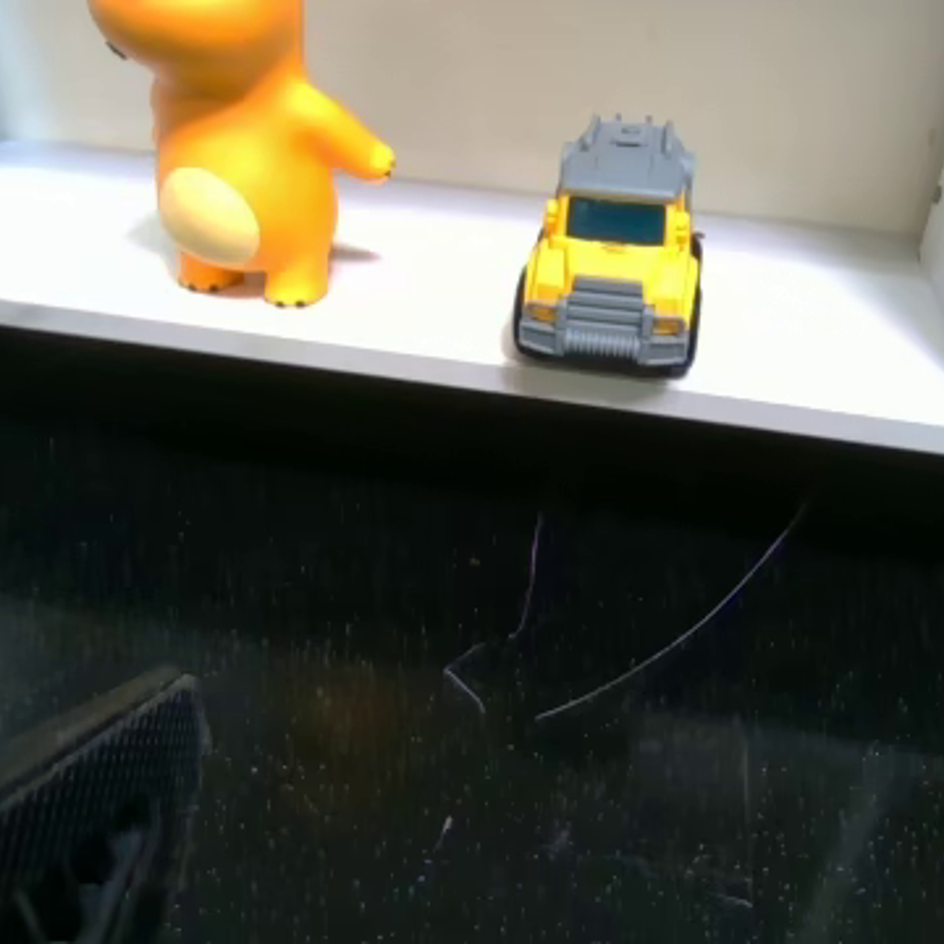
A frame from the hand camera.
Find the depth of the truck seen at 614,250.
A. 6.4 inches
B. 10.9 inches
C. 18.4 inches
B.
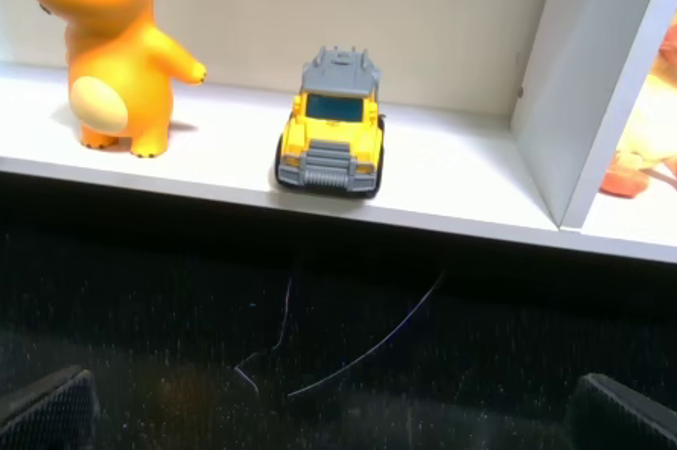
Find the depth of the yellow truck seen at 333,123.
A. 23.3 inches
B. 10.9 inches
B.
